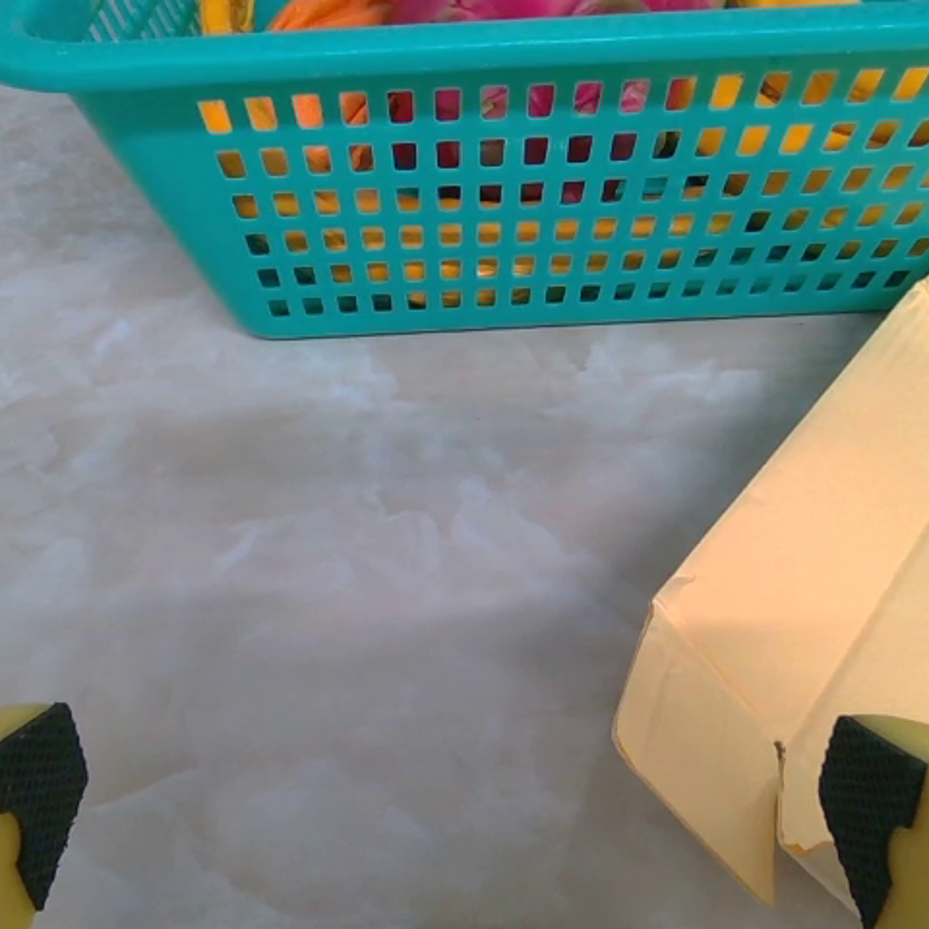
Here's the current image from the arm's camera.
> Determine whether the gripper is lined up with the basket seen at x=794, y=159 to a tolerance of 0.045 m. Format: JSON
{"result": false}
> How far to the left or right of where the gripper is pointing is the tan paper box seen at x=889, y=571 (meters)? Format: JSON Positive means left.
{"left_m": -0.102}
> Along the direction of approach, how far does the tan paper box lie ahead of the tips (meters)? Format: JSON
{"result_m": 0.080}
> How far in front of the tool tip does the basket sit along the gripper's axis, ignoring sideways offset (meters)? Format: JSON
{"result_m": 0.134}
